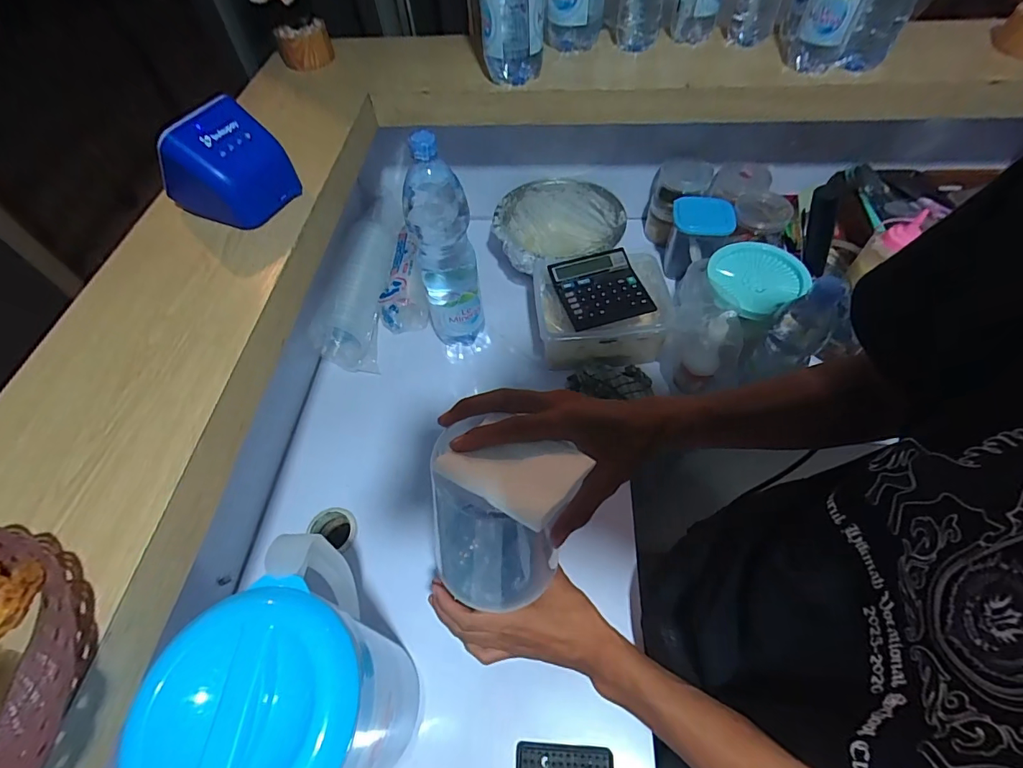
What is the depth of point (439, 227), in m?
0.62
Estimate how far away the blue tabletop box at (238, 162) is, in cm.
50.1
